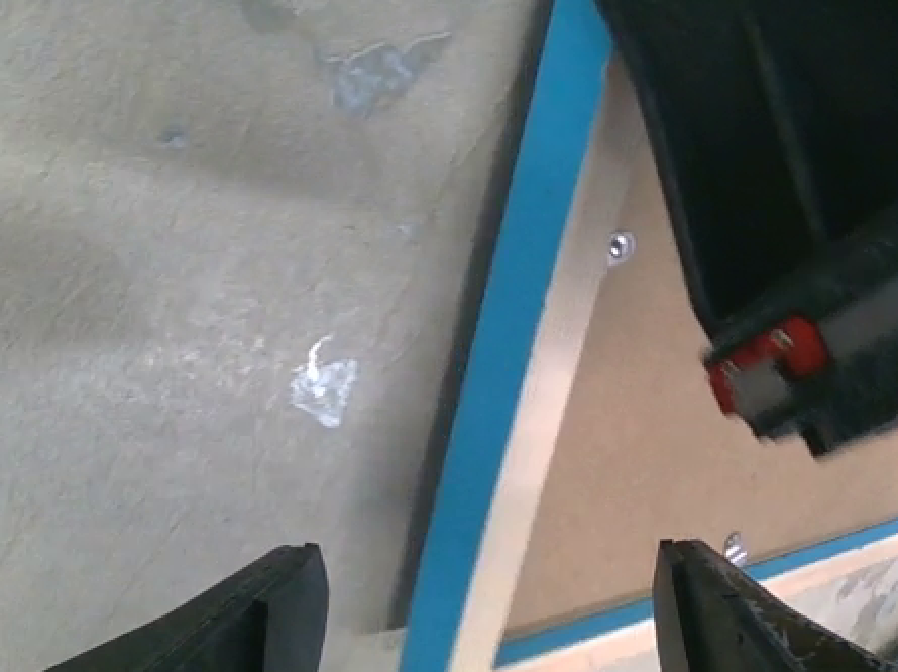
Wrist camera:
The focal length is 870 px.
> Do I correct left or right to get aligned with the brown backing board seen at [664, 473]?
right
> Moving forward 5.7 centimeters along where it's aimed, does the hand stay short of the brown backing board seen at [664, 473]? Reply YES or NO.
YES
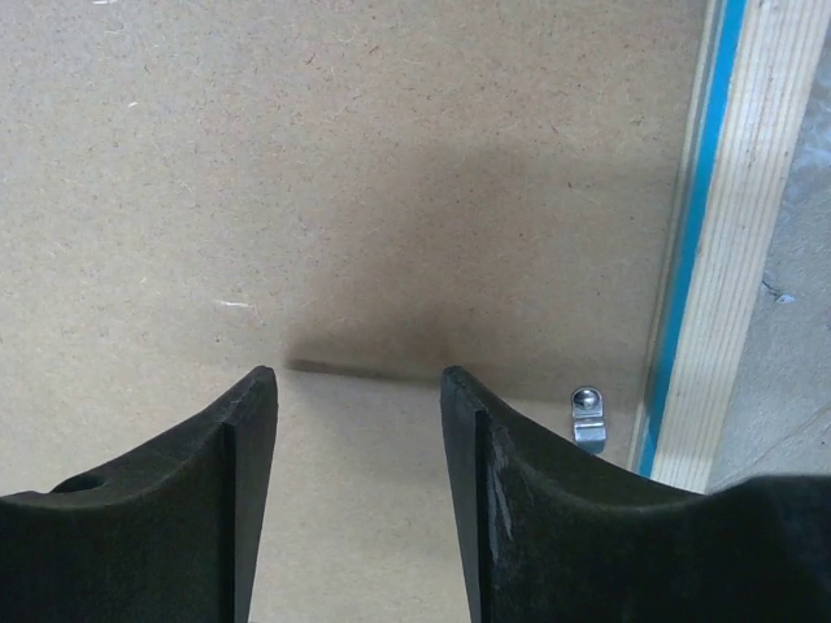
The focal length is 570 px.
> Do I correct left or right to get aligned with the wood strip seen at [784, 29]?
right
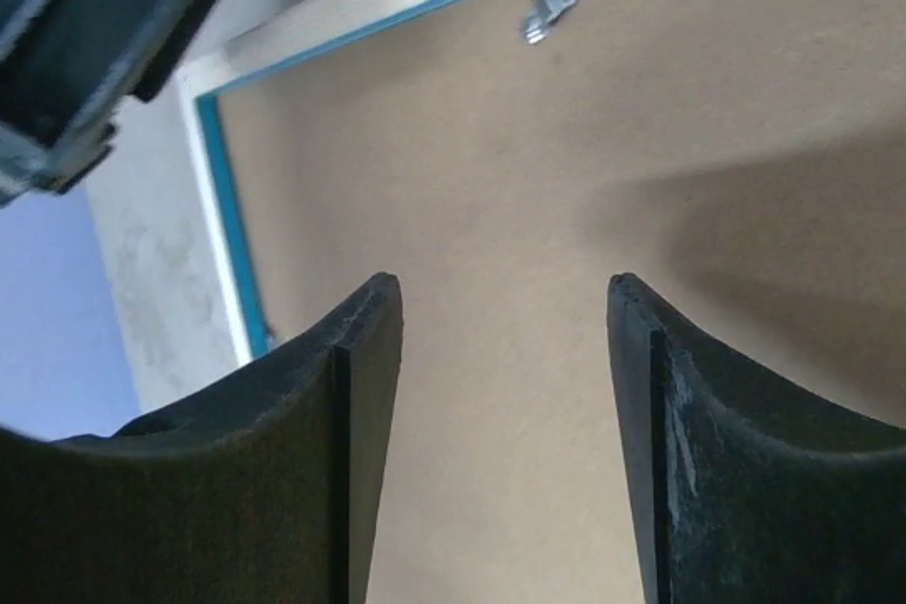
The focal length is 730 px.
> Do I correct left or right to get aligned with the brown backing board seen at [834, 126]?
right
